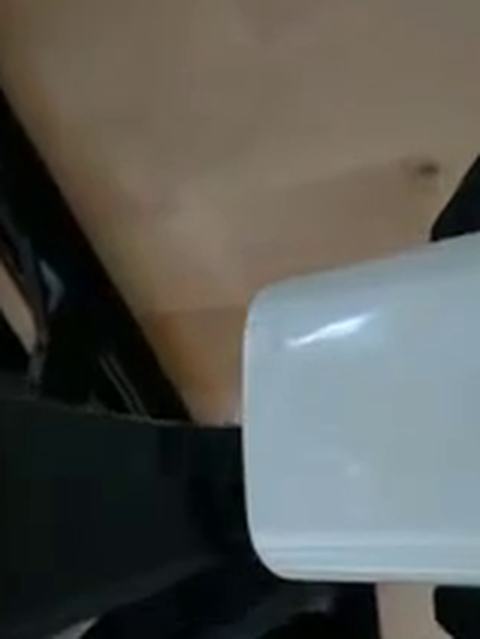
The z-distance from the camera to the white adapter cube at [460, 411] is 8.4 centimetres.
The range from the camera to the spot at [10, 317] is 60.9 centimetres.
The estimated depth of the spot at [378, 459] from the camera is 8.9 centimetres.
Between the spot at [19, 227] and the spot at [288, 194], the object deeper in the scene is the spot at [19, 227].
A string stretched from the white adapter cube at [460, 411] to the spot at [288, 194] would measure 26.3 centimetres.
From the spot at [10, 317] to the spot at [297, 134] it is 33.3 centimetres.
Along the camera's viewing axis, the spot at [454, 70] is 25.9 centimetres out.
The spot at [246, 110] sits 33.6 centimetres from the camera.
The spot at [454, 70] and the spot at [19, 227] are 27.6 centimetres apart.
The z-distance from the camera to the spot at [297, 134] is 32.1 centimetres.
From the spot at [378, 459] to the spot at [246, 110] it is 25.9 centimetres.
